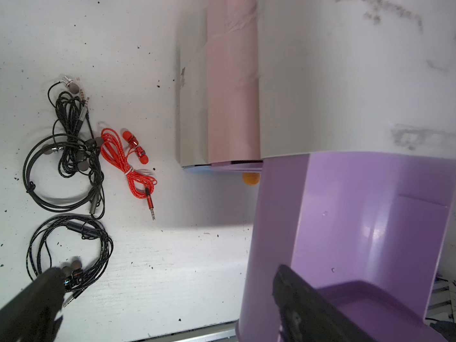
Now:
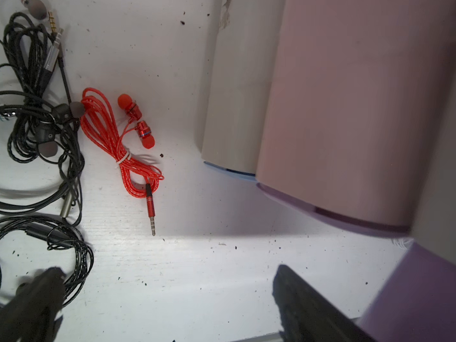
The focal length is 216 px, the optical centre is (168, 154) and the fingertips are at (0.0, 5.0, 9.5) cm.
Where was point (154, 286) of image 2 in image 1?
[159, 269]
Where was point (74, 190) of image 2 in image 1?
[98, 195]
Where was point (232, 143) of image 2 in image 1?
[195, 148]
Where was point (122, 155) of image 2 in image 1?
[128, 169]
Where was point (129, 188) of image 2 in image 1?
[134, 192]
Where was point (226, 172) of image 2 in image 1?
[197, 170]
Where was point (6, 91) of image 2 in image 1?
[60, 134]
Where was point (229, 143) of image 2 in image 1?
[193, 149]
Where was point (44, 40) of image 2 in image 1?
[79, 105]
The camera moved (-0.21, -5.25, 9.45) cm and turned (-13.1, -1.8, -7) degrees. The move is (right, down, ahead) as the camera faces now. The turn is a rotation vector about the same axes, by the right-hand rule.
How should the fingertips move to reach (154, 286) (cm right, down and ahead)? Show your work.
Same point in image 1: (159, 269)
Lens distortion: small
With the camera's turn undone = (159, 269) rotated by (13.1, 1.8, 7) degrees = (156, 210)
Shift in y = 210 - 286 = -76 px
Pixels from centre = 210 - 154 = 56 px
Depth = (focal length · move down - pixels from centre · move ahead) / shift = (216 · (-5.25) - 56 · 9.45) / (-76) = (-1134 - 529.2) / (-76) = -1663.2 / (-76) = 21.9 cm
Right of the camera ≈ -1.4 cm
Down from the camera ≈ 12.6 cm
From the fingertips = (right, down, depth) - fingertips = (-1.4, 12.6, 21.9) - (0.0, 5.0, 9.5) = (-1.4, 7.6, 12.4) cm
If I closed now, would that point be between the fingertips? no
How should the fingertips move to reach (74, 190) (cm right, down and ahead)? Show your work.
Same point in image 1: (98, 195)
Lens distortion: small
With the camera's turn undone = (98, 195) rotated by (13.1, 1.8, 7) degrees = (105, 137)
Shift in y = 137 - 190 = -53 px
Pixels from centre = 137 - 154 = -17 px
Depth = (focal length · move down - pixels from centre · move ahead) / shift = (216 · (-5.25) - (-17) · 9.45) / (-53) = (-1134 - (-160.65)) / (-53) = -973.35 / (-53) = 18.4 cm
Right of the camera ≈ -7.9 cm
Down from the camera ≈ 2.9 cm
From the fingertips = (right, down, depth) - fingertips = (-7.9, 2.9, 18.4) - (0.0, 5.0, 9.5) = (-7.9, -2.1, 8.9) cm
If I closed now, would that point be between the fingertips? no
